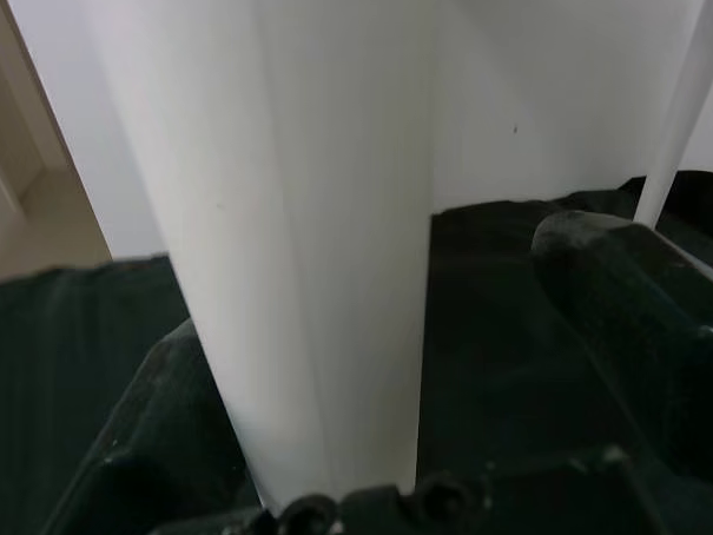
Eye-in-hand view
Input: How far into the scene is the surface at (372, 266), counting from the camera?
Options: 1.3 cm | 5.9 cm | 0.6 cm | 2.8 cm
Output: 5.9 cm
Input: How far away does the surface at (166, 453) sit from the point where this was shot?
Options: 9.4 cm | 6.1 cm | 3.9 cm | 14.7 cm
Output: 6.1 cm
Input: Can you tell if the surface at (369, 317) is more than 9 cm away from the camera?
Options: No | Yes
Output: No
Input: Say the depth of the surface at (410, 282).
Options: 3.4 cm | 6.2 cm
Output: 6.2 cm
